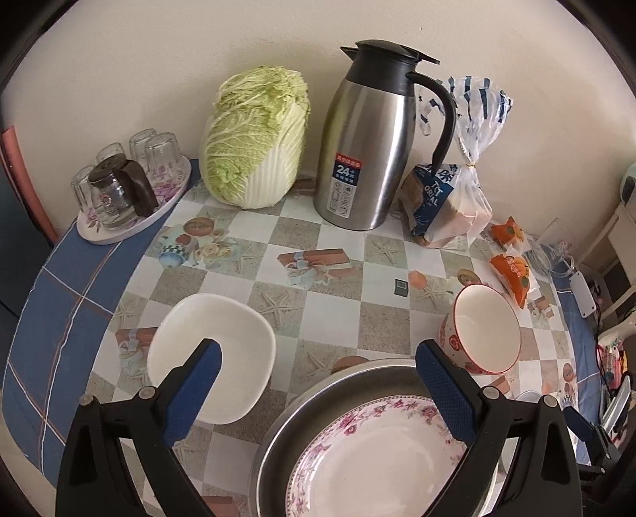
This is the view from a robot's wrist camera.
### From the camera, how far is pixel (179, 261)?
29.9 centimeters

### From the camera, how far is the steel basin at (278, 442)?
15.0 centimeters

### From the camera, how far is the square bowl at (239, 358)?
22.6 centimeters

### From the camera, how far is pixel (384, 418)?
18.5 centimeters

### From the camera, how far is pixel (447, 334)?
23.7 centimeters

### From the camera, how far is pixel (227, 278)?
29.5 centimeters

